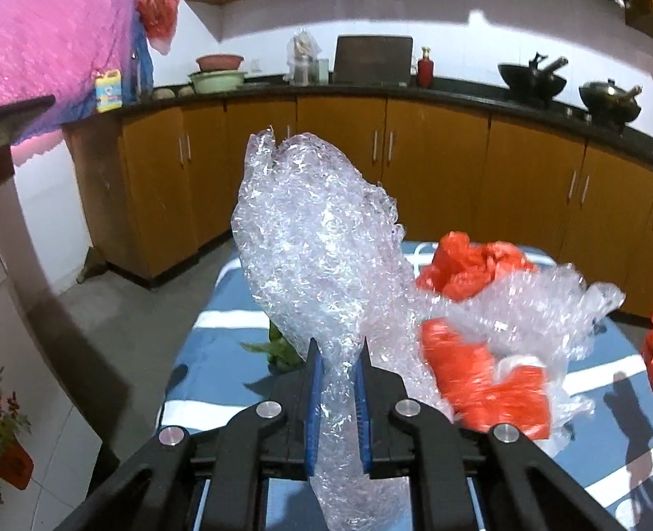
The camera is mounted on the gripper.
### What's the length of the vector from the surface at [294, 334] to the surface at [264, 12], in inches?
Roughly 85.1 in.

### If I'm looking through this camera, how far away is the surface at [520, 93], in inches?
Maybe 39.0 in.

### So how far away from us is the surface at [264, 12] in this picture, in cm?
Somewhere near 150.9 cm.

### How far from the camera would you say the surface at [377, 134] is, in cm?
110.5 cm, roughly.

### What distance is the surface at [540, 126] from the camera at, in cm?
It's 83.0 cm away.

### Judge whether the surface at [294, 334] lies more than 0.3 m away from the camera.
No

